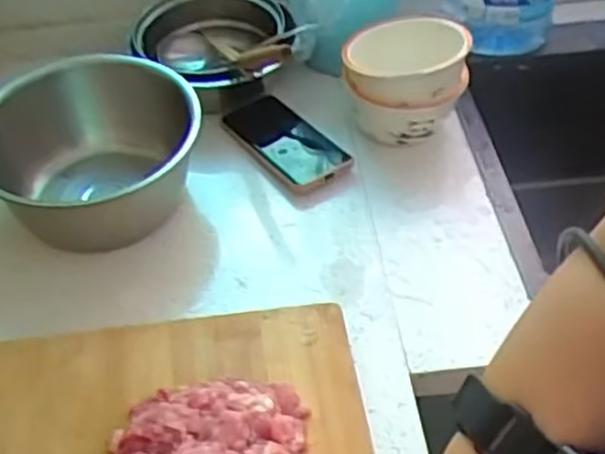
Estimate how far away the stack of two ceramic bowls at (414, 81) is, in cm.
76.9
